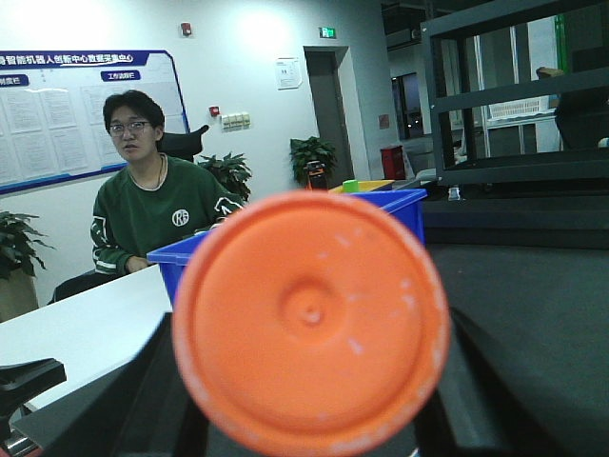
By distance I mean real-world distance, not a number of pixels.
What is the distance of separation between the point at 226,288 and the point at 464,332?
0.049 meters

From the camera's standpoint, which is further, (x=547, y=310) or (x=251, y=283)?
(x=547, y=310)

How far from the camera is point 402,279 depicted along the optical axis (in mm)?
89

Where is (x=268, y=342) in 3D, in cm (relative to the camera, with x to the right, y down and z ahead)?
(-0.6, 2.4, 8.6)

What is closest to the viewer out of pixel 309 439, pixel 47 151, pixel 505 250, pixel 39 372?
pixel 309 439

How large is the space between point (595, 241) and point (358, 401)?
3.274ft

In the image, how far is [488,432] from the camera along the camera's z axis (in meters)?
0.078

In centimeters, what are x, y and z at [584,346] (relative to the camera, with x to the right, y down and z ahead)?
(36.5, 17.4, 61.1)

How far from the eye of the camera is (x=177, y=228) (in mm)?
1762

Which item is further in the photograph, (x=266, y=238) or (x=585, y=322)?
(x=585, y=322)

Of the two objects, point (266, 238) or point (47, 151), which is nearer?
point (266, 238)

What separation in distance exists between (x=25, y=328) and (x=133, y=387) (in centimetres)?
132.3

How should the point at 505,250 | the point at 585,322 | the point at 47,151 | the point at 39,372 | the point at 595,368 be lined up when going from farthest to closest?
the point at 47,151
the point at 505,250
the point at 585,322
the point at 595,368
the point at 39,372

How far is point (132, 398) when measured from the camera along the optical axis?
0.273 feet

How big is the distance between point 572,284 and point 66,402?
0.846m

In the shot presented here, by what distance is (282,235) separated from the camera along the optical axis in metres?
0.093

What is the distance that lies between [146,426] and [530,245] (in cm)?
106.5

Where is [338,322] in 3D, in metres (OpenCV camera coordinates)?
(0.007, 0.021, 0.089)

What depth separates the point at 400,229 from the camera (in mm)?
91

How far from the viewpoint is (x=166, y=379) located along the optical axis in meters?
0.090

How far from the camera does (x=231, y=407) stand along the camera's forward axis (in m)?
0.079

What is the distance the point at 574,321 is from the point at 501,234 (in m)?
0.406

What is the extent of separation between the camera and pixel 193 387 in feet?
0.264
